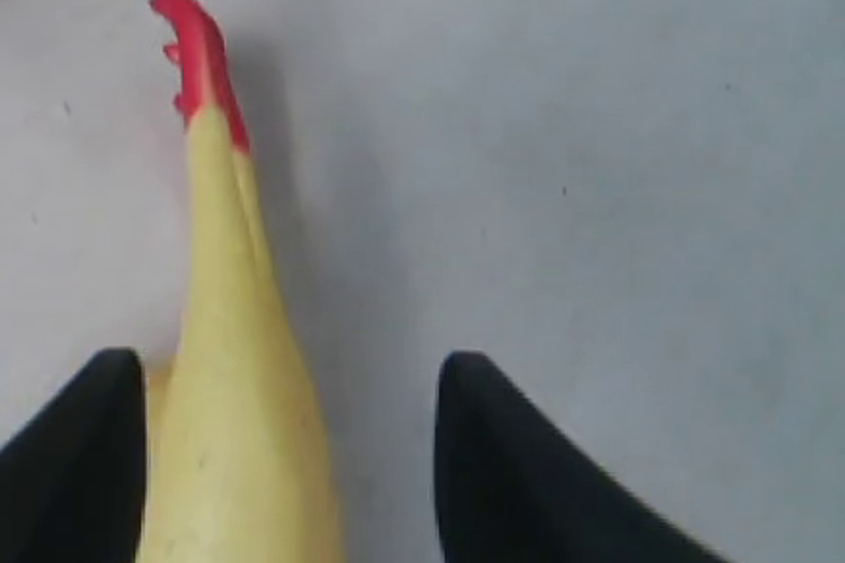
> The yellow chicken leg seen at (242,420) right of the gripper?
no
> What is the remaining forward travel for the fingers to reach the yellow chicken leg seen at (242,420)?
80 mm
